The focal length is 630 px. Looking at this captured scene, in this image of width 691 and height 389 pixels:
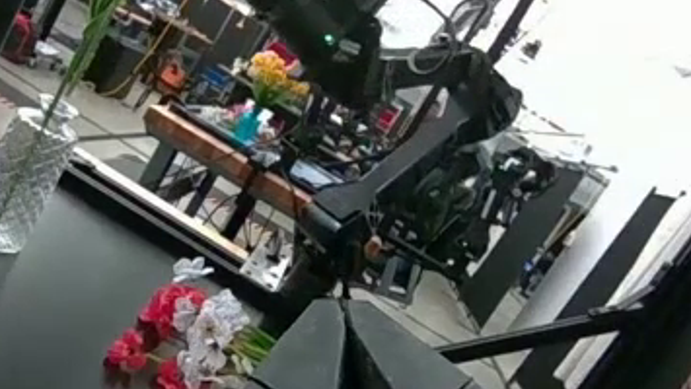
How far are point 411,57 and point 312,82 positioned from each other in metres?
0.14

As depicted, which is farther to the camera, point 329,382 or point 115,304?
point 115,304

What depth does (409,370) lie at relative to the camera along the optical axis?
7.7 cm

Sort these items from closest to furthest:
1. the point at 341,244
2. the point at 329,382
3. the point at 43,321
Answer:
1. the point at 329,382
2. the point at 43,321
3. the point at 341,244

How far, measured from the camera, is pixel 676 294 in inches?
30.03

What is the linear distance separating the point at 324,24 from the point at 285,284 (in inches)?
13.10

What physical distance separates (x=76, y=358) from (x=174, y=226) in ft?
1.31

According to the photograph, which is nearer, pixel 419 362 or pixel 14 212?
pixel 419 362

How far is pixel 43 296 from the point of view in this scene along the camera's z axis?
492 millimetres

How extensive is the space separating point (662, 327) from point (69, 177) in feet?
2.47

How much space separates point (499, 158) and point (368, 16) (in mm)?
1838

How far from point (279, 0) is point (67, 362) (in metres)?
0.35

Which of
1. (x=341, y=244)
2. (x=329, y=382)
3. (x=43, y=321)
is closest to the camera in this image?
(x=329, y=382)

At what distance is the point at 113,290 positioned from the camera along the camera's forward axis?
1.890 ft

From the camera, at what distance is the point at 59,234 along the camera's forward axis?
0.63m

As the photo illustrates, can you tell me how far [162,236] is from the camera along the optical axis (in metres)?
0.78

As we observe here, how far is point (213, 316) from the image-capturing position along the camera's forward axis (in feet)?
1.67

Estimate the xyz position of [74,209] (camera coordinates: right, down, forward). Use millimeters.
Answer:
(-320, 17, 721)

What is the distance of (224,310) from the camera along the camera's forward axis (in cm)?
52.9

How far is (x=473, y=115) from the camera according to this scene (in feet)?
2.59

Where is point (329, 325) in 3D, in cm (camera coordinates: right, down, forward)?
(-0.2, 1.9, 9.1)

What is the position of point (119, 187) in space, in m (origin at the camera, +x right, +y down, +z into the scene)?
(-0.308, -0.009, 0.838)
